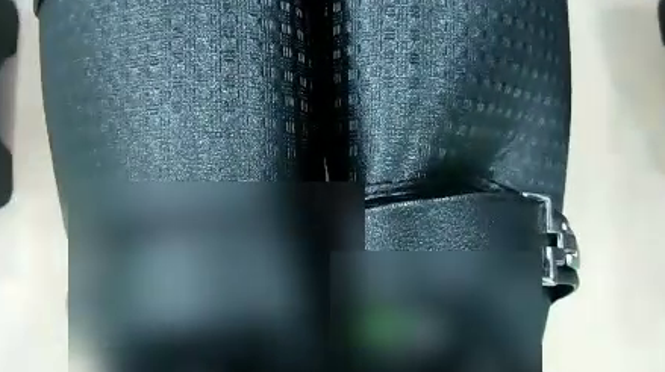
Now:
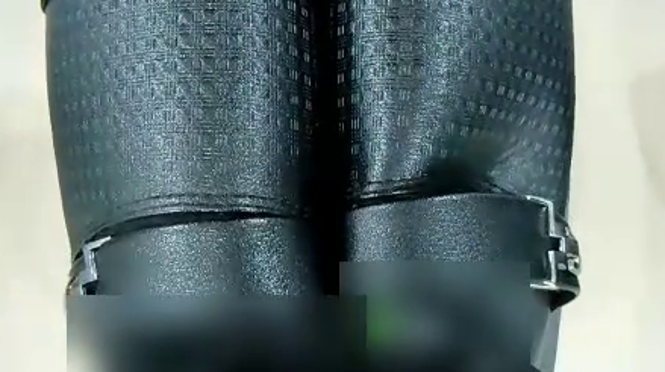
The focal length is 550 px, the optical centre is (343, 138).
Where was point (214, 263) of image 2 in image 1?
moved
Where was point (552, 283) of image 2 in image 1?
on the gripper
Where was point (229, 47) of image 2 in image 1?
moved
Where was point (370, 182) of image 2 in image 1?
moved
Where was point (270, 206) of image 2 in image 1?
moved
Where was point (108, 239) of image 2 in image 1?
moved
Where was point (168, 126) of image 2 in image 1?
moved
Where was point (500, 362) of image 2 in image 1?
on the gripper
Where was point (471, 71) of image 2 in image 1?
moved
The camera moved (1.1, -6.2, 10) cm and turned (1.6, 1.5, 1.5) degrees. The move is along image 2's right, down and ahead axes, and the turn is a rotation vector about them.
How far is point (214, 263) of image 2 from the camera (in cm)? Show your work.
Match in image 1: it moved, so can't triangulate
Depth by eye ≈ 9.6 cm
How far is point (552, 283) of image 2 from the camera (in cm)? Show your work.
Match in image 1: it moves with the camera, so can't triangulate
Depth by eye ≈ 11.2 cm
